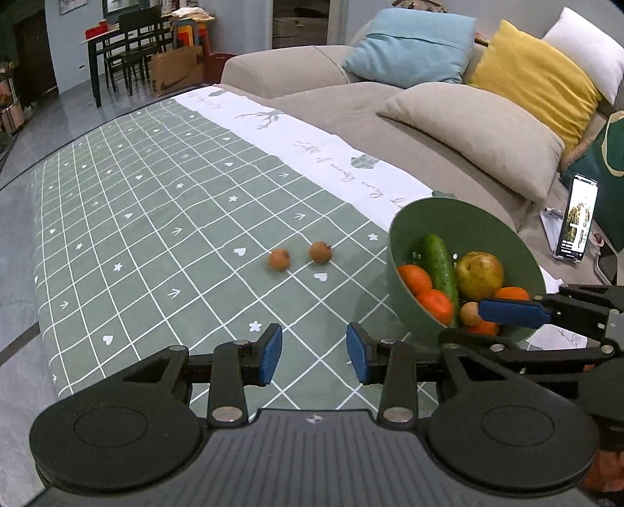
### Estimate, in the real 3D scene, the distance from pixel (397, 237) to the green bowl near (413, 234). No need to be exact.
It's about 4 centimeters.

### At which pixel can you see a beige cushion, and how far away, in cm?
(479, 128), 49 centimeters

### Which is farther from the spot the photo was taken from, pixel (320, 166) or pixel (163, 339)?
That's pixel (320, 166).

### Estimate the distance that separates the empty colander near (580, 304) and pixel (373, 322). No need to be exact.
I don't see any empty colander in this image.

